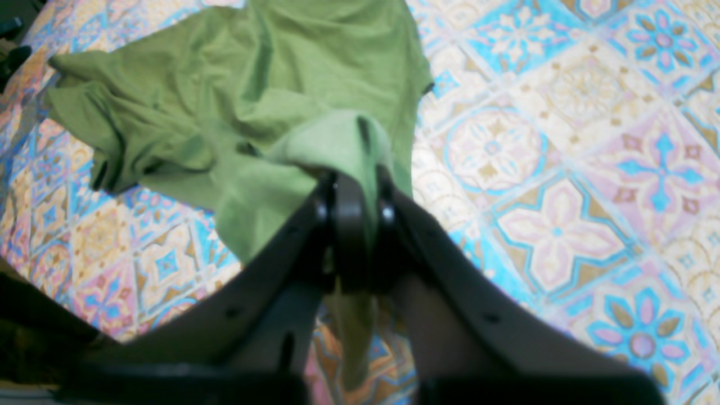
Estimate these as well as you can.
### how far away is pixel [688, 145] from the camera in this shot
I'd say 0.234 metres.

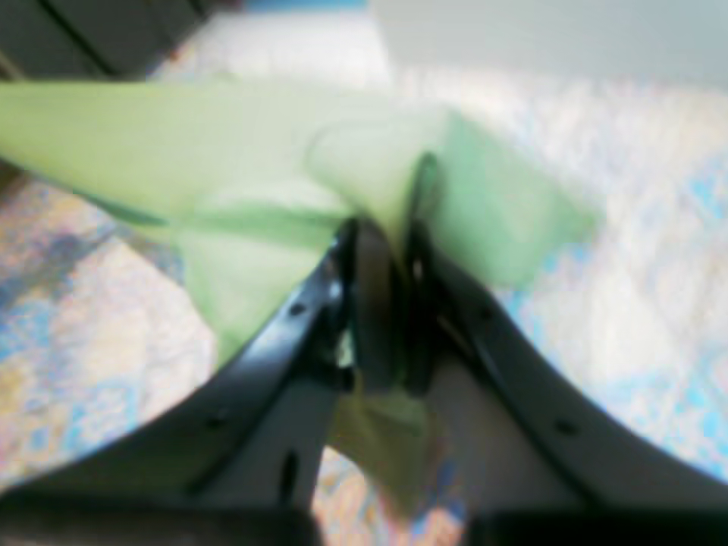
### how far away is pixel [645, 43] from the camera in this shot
I'd say 0.421 metres.

